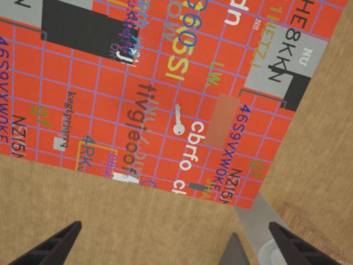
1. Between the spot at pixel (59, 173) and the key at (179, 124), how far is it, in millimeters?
approx 1281 mm
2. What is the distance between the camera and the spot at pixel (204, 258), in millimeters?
1503 mm, roughly.
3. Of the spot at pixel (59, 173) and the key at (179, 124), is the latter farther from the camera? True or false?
false
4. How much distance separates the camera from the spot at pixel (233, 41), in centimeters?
Roughly 26.5 cm.
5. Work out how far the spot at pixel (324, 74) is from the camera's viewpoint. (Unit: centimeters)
I'd say 110.9 cm.
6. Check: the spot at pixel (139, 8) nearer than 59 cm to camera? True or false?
true
